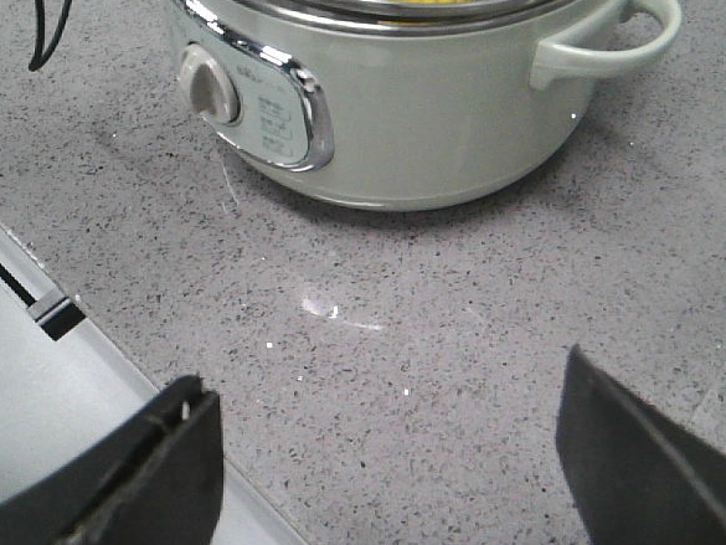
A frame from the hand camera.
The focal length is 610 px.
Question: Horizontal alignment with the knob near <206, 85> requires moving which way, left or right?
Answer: Confirmed: left.

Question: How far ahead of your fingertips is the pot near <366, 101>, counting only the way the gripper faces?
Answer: Still 17.1cm.

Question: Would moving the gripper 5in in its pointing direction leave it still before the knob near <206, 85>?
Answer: yes

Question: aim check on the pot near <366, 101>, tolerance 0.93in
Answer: no

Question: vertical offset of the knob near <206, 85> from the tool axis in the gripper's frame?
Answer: Move the gripper 4.1cm up.

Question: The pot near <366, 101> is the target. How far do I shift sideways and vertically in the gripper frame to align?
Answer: It's 0.8cm left and 3.7cm up in the gripper's frame.

